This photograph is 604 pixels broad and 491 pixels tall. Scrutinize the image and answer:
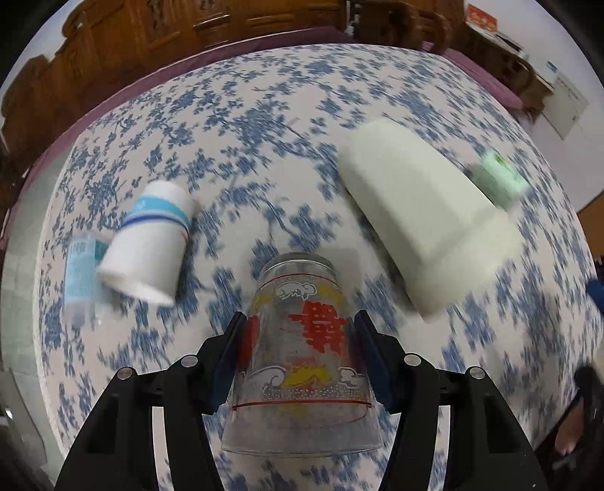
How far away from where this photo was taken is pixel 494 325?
6.05 inches

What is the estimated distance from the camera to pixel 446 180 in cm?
11.2

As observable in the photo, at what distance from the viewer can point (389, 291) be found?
0.170 metres

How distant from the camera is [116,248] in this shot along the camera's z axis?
120mm

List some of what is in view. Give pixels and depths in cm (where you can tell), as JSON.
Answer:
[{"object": "clear glass cup", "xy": [302, 355]}, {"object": "small plastic bottle", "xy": [79, 264]}, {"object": "floral tablecloth", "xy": [245, 125], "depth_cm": 24.2}, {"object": "cream steel-lined tumbler", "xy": [426, 226], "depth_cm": 11.4}, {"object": "white paper cup", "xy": [150, 241], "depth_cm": 13.4}]

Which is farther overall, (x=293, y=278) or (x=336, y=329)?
(x=293, y=278)

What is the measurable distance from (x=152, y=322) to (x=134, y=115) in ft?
1.256

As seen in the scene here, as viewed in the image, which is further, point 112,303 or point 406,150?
point 112,303

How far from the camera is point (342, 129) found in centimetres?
23.3

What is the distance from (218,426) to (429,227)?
0.201 metres

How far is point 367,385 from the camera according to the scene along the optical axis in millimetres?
84

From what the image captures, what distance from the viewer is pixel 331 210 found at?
0.642 feet

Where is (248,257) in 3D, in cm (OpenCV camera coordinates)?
(-4.3, 0.0, 18.3)

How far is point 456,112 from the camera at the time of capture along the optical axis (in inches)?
10.20

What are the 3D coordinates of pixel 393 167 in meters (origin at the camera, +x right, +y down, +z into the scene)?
(0.057, -0.056, 0.130)

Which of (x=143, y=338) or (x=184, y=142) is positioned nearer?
(x=143, y=338)

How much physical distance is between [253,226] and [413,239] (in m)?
0.128

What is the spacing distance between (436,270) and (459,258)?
15mm
